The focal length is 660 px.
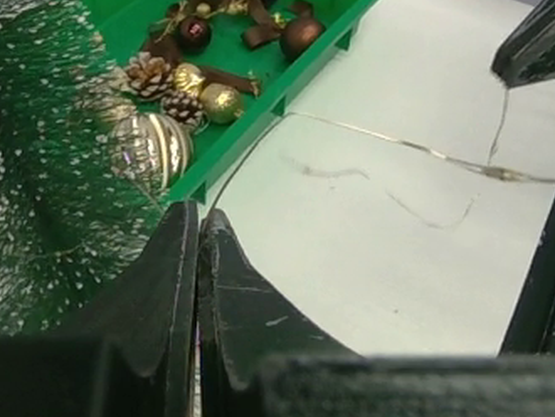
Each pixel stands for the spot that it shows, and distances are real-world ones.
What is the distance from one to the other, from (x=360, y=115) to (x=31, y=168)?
426mm

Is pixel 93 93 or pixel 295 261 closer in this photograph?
pixel 93 93

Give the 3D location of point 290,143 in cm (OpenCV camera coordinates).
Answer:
(1.0, -5.9, 59.4)

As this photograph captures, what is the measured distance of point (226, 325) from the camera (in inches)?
3.27

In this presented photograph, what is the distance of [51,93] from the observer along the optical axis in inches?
9.37

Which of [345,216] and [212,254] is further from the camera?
[345,216]

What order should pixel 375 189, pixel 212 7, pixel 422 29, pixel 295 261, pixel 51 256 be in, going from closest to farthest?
pixel 51 256 < pixel 295 261 < pixel 375 189 < pixel 212 7 < pixel 422 29

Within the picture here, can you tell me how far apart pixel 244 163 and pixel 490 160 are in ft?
0.72

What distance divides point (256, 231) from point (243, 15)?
10.75 inches

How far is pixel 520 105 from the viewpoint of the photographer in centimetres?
66.3

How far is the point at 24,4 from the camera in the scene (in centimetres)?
22.7

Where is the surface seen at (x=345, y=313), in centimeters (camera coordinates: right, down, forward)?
(4.8, 7.5, 49.9)

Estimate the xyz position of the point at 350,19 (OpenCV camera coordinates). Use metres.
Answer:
(0.070, -0.182, 0.631)

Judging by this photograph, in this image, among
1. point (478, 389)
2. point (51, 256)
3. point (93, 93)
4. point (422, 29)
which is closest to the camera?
point (478, 389)

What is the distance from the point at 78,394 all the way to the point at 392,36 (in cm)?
71.4

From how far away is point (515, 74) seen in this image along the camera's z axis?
24.0 centimetres

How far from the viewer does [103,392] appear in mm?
37

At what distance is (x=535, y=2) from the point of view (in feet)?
2.71

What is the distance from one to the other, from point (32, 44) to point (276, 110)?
37.3cm

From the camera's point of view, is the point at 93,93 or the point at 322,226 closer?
the point at 93,93

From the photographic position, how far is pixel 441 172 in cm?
59.5

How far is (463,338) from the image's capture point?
500 mm

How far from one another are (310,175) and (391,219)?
7.6 cm
